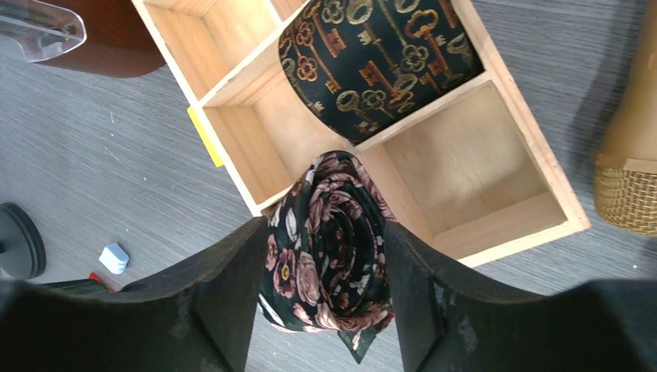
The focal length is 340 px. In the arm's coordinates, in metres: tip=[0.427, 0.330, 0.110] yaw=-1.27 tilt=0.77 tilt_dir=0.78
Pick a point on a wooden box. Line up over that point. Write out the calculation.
Wooden box: at (462, 164)
Spot straight below the gripper: (350, 205)
Error right in the picture ≈ 0.052 m
Error up in the picture ≈ 0.018 m
Picture right, in the arm's axes = (cos(yaw), sin(yaw)) = (cos(-1.27), sin(-1.27)) = (0.296, -0.955)
Picture up, in the arm's axes = (-sin(yaw), cos(yaw)) = (0.955, 0.296)
Move = error right × picture right + error up × picture up = 0.052 × (0.296, -0.955) + 0.018 × (0.955, 0.296) = (0.033, -0.044) m
Target = tip + move = (0.427, 0.330) + (0.033, -0.044) = (0.460, 0.286) m
Distance to move = √(0.033² + (-0.044)²) = 0.055 m
Lined up before moving (within 0.02 m)? 0.055 ≥ 0.02, so no
